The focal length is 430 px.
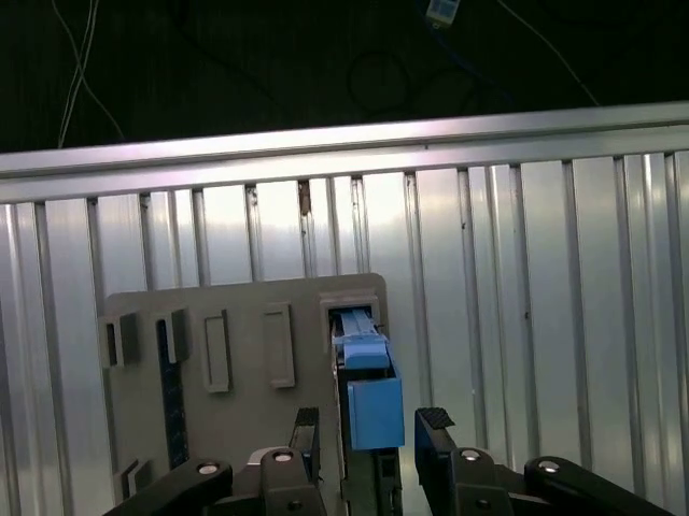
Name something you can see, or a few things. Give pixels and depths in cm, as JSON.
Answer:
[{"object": "rail", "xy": [345, 144], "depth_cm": 31.9}, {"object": "tray", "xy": [249, 313], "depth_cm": 31.2}]

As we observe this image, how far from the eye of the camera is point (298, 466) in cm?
10.7

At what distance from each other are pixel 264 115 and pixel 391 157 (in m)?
0.922

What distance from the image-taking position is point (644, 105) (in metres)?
0.318

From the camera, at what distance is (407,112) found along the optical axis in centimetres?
115.0

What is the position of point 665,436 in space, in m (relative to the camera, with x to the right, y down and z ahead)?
(0.249, 0.134, 0.325)

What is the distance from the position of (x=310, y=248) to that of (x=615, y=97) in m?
1.208

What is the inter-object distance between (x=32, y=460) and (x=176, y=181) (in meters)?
0.240

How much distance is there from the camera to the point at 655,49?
1.147 m

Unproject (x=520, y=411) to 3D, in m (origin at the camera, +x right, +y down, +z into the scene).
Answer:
(0.136, 0.114, 0.324)

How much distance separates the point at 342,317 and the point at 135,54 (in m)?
1.210

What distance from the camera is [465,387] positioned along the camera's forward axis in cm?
32.4

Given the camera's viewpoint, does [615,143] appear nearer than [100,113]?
Yes

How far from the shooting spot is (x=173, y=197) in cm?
32.1

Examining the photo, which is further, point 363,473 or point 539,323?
point 539,323

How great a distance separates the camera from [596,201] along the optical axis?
1.055 ft

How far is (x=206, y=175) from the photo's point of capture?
0.321m

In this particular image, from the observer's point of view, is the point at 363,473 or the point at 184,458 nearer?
the point at 363,473
